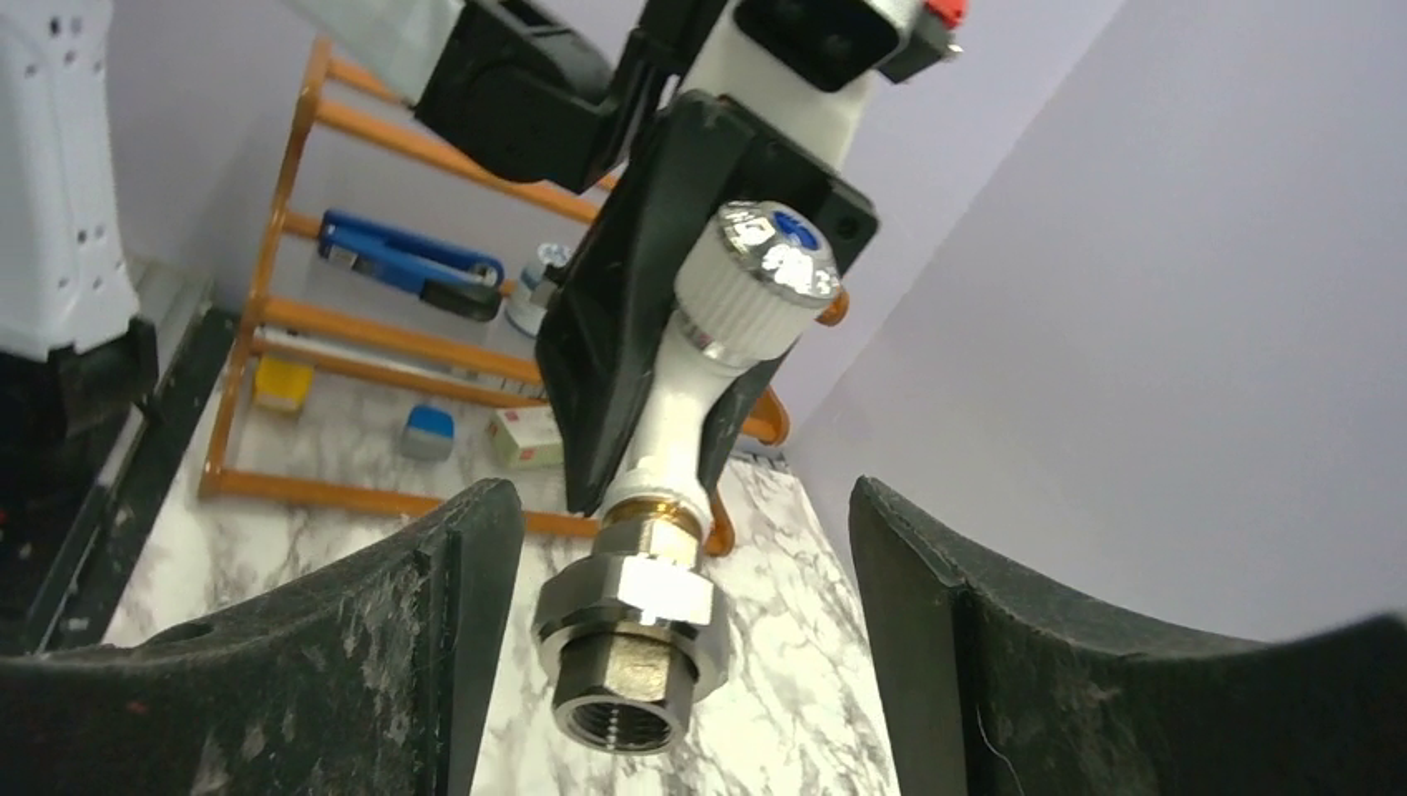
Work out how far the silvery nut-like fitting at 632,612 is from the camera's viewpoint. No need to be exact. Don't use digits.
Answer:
Fourteen centimetres
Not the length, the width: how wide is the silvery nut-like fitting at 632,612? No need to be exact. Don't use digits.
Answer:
Four centimetres
